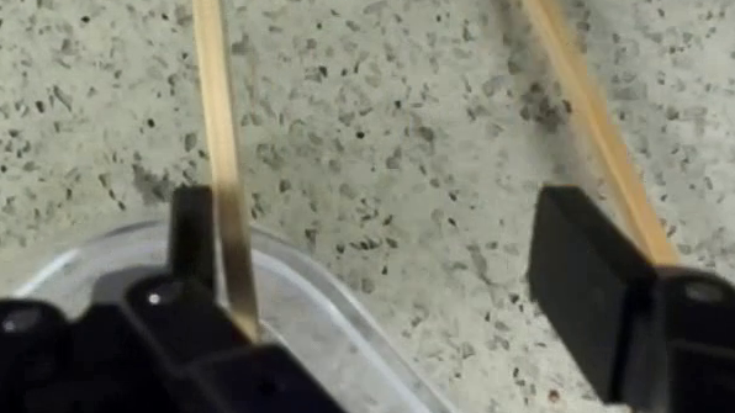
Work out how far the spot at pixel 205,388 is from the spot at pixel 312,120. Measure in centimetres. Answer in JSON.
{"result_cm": 15.3}
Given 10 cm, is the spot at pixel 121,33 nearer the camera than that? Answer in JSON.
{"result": false}
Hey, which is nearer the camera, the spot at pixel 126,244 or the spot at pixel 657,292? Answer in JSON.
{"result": "spot at pixel 657,292"}
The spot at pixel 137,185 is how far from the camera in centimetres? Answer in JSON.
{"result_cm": 23.0}
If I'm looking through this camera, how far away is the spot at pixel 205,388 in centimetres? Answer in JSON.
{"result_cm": 9.6}
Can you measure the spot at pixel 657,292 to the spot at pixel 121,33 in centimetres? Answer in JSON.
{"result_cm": 16.0}
